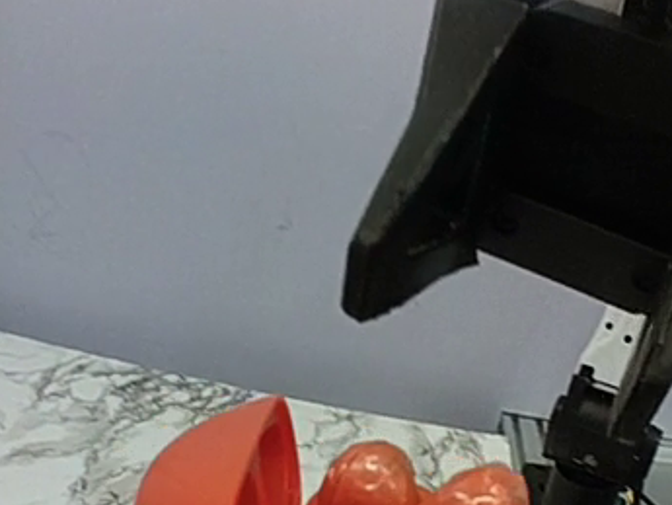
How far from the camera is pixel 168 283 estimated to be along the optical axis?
75.9cm

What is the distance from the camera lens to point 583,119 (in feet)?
0.475

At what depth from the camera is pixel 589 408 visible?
0.448 m

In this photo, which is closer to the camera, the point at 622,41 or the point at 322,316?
the point at 622,41

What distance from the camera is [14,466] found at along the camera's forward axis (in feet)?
1.620

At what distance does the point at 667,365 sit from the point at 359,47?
0.621m

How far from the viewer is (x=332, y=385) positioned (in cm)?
74.9

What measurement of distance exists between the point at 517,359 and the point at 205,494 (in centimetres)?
68.2

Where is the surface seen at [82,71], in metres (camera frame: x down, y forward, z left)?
(-0.215, 0.722, 0.300)

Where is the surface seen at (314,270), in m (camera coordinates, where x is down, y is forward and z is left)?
(0.019, 0.723, 0.023)

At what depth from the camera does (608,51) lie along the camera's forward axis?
0.132 m

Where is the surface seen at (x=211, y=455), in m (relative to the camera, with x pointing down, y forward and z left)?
(0.024, 0.074, 0.015)

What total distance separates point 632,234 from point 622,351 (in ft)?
1.102

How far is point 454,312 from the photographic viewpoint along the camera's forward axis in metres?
0.708

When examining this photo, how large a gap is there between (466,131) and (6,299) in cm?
83.6

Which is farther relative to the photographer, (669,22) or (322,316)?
(322,316)

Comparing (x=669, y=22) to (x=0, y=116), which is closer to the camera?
(x=669, y=22)

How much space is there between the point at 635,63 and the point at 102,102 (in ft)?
2.288

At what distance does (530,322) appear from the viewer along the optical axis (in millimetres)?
695

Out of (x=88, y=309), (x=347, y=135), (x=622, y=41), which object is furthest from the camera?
(x=88, y=309)

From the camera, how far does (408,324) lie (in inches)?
28.35

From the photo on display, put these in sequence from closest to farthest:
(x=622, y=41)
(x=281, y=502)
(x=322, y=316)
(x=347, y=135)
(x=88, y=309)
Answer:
(x=281, y=502) → (x=622, y=41) → (x=347, y=135) → (x=322, y=316) → (x=88, y=309)

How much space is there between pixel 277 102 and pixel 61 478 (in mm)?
430
